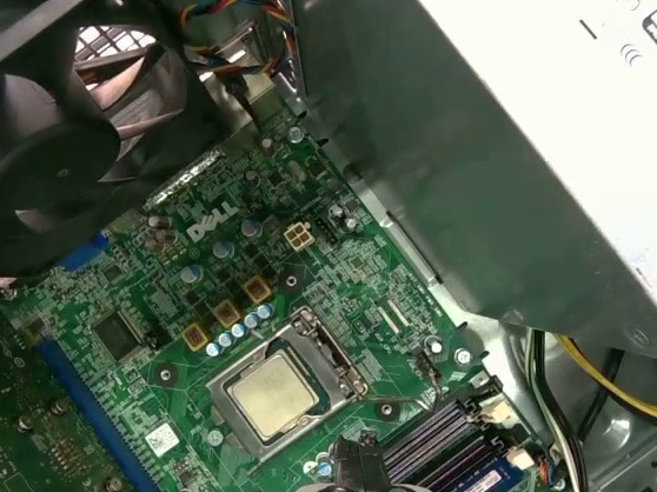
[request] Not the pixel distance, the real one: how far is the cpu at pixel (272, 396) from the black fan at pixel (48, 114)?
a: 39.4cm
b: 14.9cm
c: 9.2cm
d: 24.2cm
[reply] b
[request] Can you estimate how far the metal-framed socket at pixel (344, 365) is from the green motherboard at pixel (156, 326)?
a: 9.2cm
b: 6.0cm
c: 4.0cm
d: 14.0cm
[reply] a
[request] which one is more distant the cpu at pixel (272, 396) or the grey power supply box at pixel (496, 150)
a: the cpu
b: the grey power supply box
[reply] a
